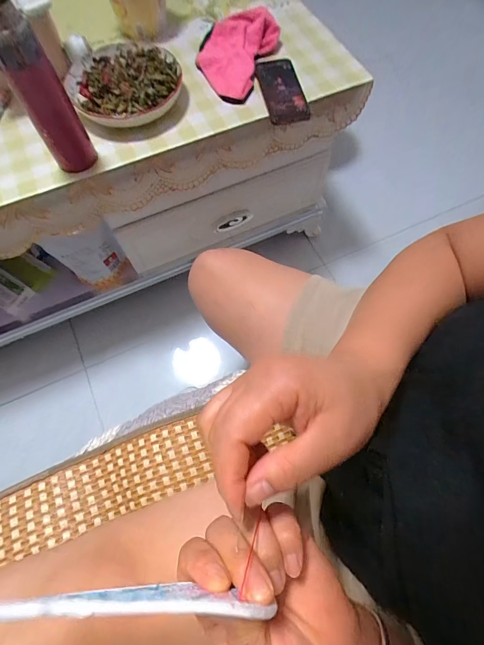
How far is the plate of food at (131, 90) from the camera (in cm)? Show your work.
Opposite edges: (64, 84), (182, 84)
Physical span ≈ 22.1 cm
Apparent span = 182 - 64 = 118 px
Focal length ≈ 330 px
Distance = focal length · physical span / apparent span = 330 · 22.1 / 118 = 61.8 cm
